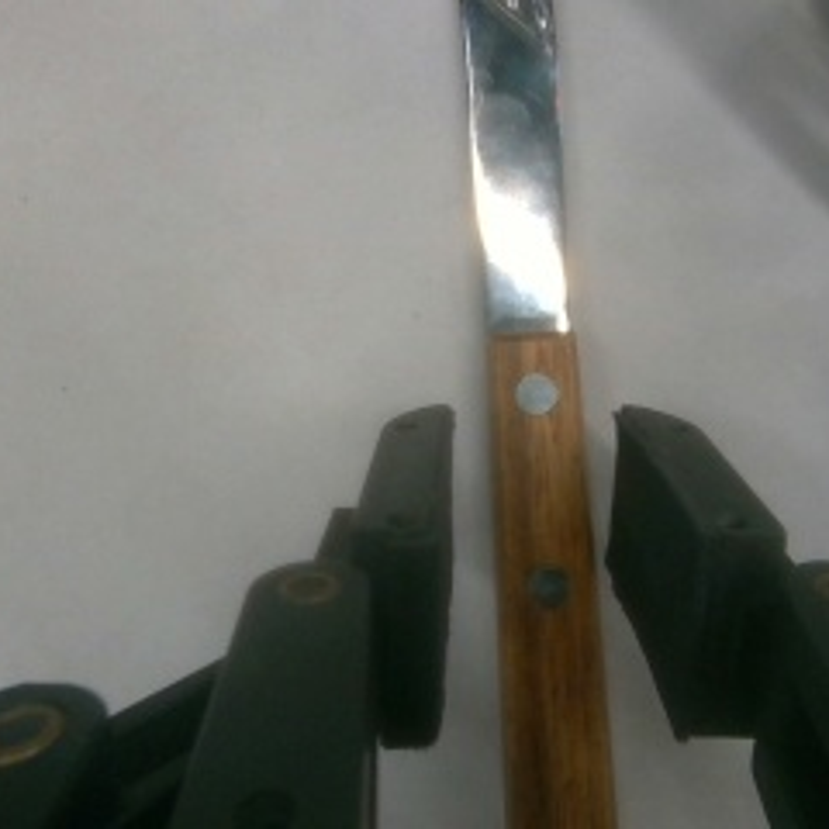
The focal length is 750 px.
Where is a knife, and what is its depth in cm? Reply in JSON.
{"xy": [550, 651], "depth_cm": 10.2}
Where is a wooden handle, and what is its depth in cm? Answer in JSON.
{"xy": [554, 702], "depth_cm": 10.2}
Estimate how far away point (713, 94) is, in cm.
12.5
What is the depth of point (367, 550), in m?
0.072
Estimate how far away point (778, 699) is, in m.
0.066
